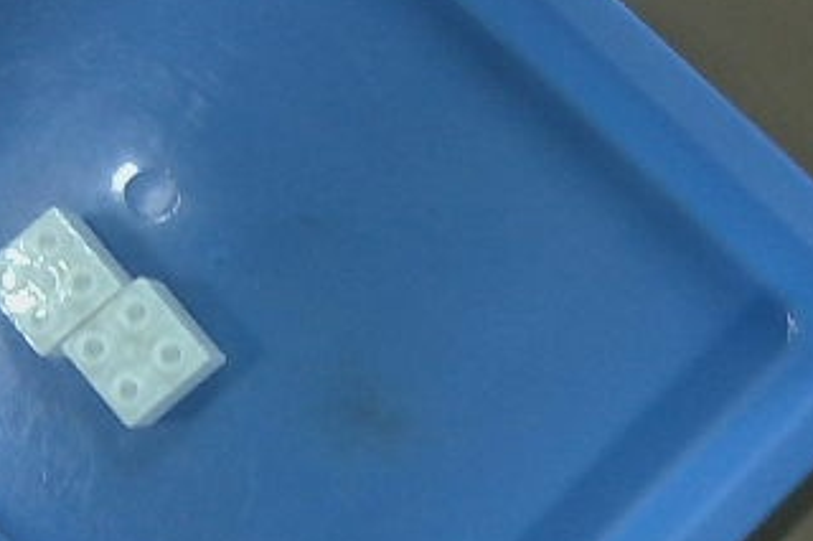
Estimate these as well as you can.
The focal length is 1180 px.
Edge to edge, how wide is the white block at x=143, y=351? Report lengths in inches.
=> About 1.3 in, judging by the image.
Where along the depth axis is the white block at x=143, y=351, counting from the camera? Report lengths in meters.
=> Around 0.345 m.
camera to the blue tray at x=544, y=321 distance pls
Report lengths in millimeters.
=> Approximately 358 mm.
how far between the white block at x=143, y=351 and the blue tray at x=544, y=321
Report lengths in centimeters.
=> Straight line: 11.9 cm.
